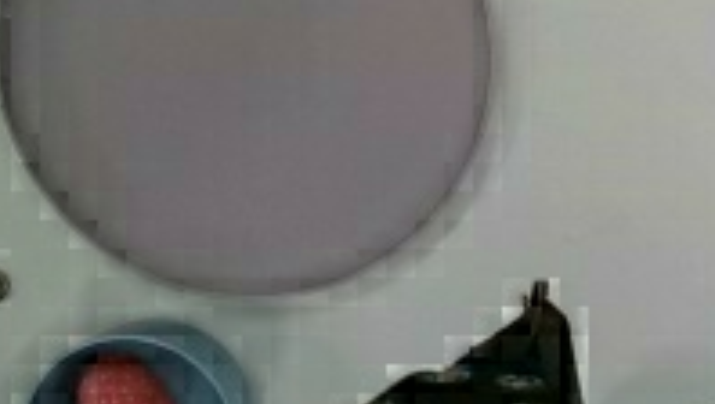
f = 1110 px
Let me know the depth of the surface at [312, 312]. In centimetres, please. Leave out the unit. 51.2
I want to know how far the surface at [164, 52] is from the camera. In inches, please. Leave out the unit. 19.6
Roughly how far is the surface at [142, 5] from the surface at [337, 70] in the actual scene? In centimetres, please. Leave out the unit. 8.7
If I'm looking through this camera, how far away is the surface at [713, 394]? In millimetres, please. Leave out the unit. 510
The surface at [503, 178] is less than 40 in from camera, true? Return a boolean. true
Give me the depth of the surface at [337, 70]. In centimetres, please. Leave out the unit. 49.8
